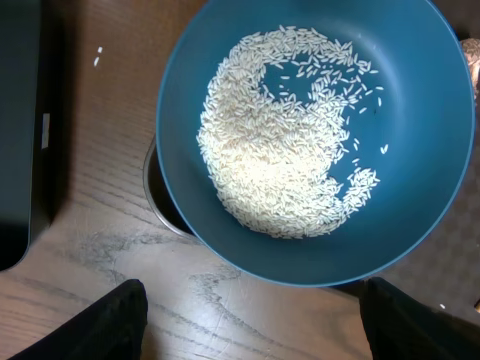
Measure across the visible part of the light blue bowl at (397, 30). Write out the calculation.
Physical size ≈ 19.8 cm
Opposite edges: (157, 143), (472, 143)
Apparent size = 472 − 157 = 315 px
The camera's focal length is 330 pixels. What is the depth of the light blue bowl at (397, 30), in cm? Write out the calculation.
Depth = focal length × physical size / apparent size = 330 × 19.8 / 315 = 20.7 cm
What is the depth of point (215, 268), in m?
0.263
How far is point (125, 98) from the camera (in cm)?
23.2
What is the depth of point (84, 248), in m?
0.249
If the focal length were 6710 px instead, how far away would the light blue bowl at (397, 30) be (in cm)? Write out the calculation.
Depth = focal length × physical size / apparent size = 6710 × 19.8 / 315 = 421.8 cm
